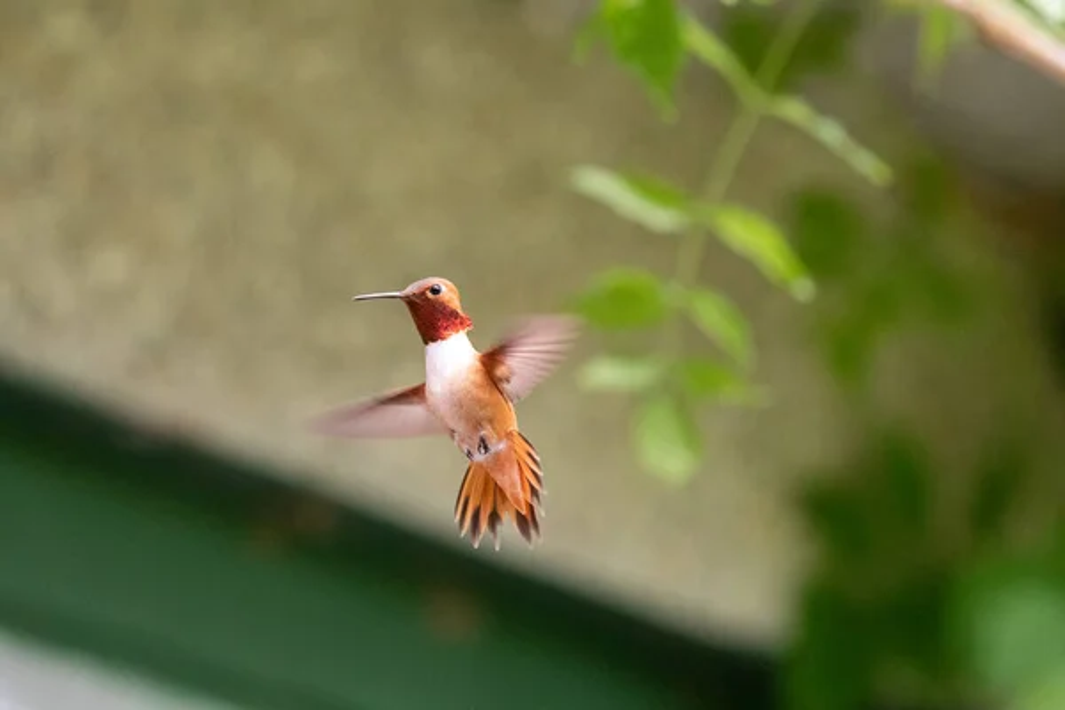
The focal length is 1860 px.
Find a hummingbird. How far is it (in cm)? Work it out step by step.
Location: (467, 405)
Edge pixels: (425, 281), (531, 544)
Size in pixels = sqrt((531 - 425)^2 + (544 - 281)^2) = 284 px
Actual size: about 7.0 cm
Distance = focal length * actual size / size in pixels = 1860 * 7.0 / 284 = 45.8 cm
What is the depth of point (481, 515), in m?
0.47
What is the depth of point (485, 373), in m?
0.46
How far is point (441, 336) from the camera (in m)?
0.45
